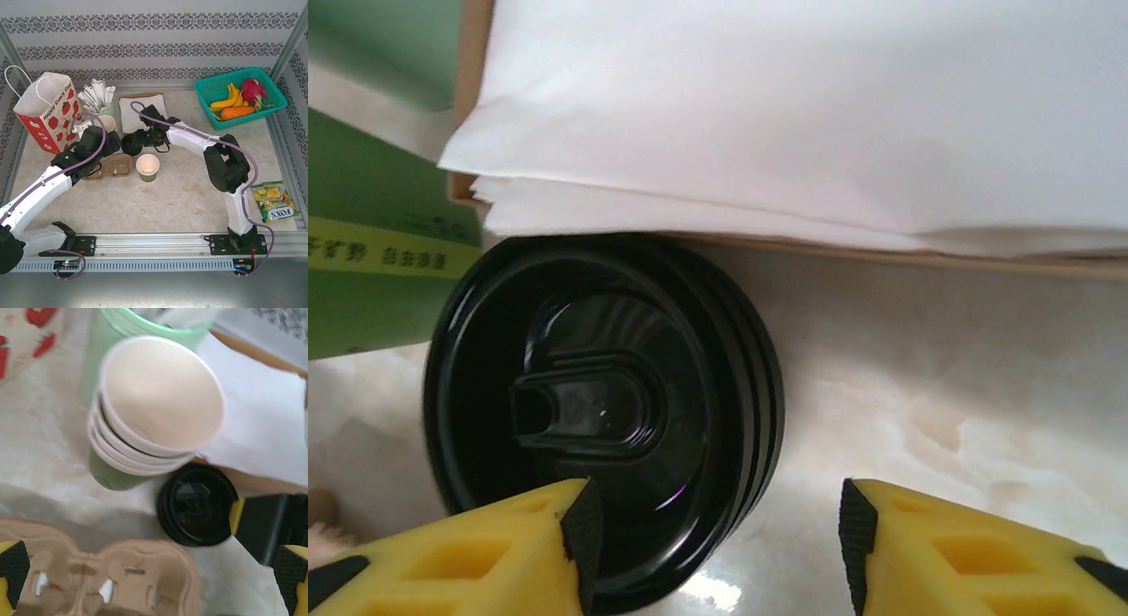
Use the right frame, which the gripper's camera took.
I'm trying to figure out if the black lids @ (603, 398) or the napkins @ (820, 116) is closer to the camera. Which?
The nearer one is the napkins.
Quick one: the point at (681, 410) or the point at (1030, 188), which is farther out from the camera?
The point at (681, 410) is the farther one.
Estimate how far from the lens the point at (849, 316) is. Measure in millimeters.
The camera is 141 mm from the point at (849, 316).
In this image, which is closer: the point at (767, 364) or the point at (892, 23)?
The point at (892, 23) is closer.
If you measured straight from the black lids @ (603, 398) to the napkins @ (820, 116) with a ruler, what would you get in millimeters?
87 mm or so.
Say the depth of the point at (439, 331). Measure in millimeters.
Somewhere near 127 mm.
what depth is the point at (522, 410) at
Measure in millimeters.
Around 136 mm.
